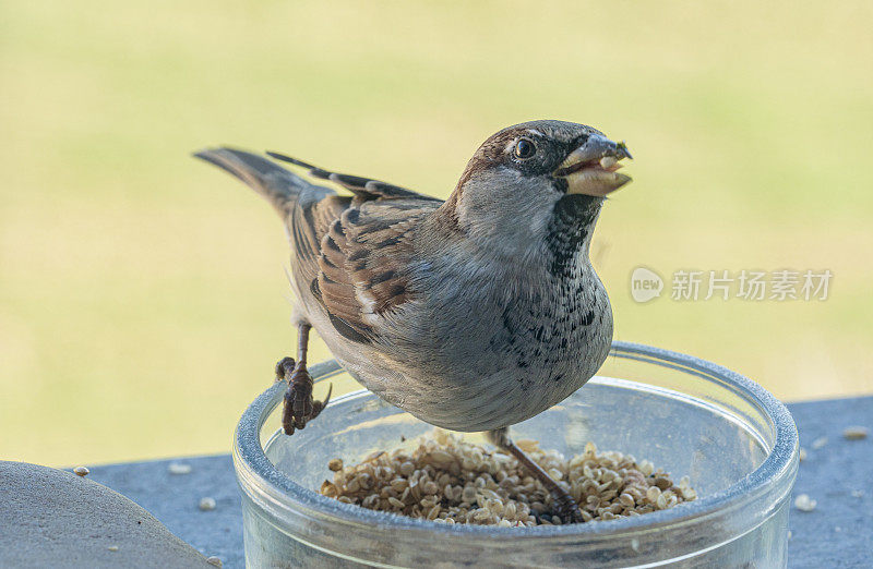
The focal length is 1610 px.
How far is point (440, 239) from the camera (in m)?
0.32
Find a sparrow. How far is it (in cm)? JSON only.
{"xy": [451, 280], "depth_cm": 31.7}
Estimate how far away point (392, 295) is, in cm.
32.7
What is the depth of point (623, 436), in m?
0.37
